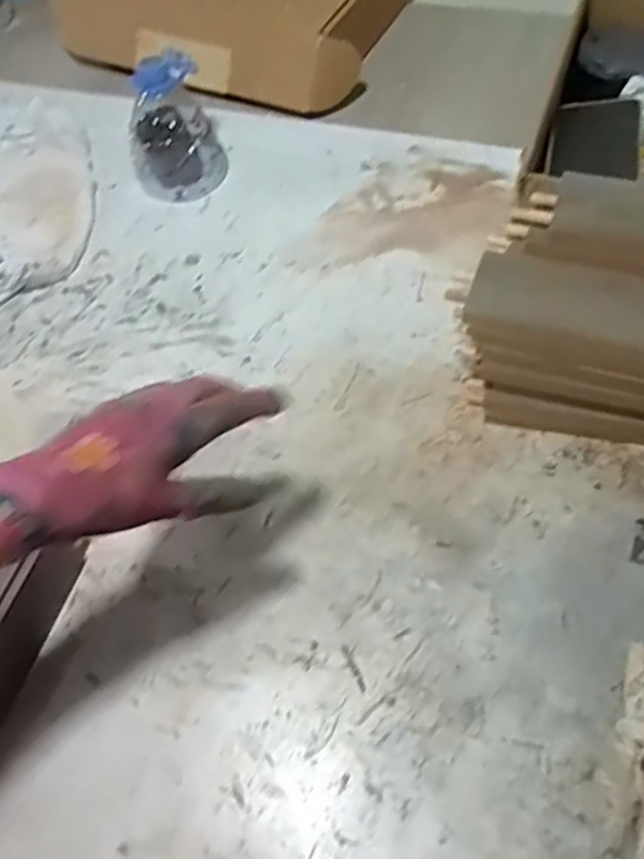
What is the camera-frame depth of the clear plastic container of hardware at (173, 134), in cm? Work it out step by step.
Edges: (147, 57), (196, 200)
True size across the view ~ 15.9 cm
Apparent size = sqrt((196 - 147)**2 + (200 - 57)**2) = 151 px
Focal length ~ 710 px
Distance = focal length * true size / apparent size = 710 * 15.9 / 151 = 74.8 cm
